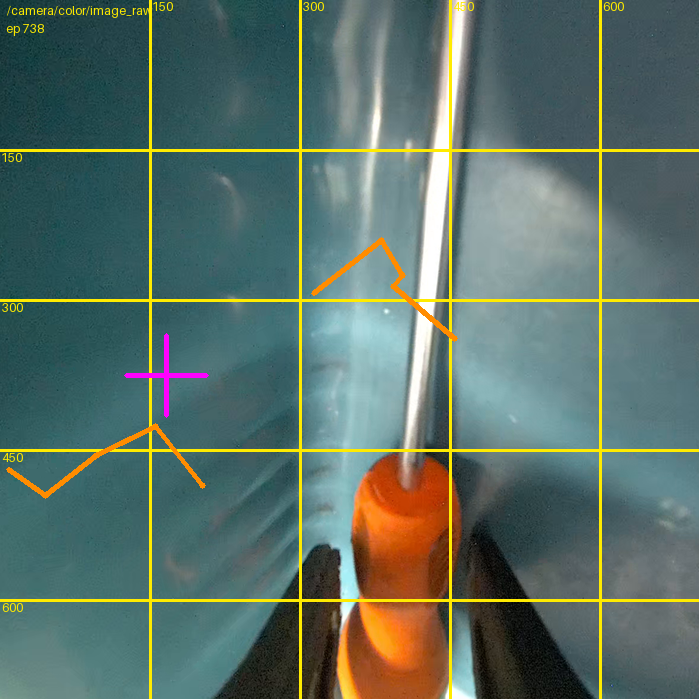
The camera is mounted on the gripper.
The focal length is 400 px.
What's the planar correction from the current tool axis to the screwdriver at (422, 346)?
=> Right by 0.3 cm, up by 5.4 cm
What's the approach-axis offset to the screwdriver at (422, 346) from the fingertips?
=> 0.6 cm
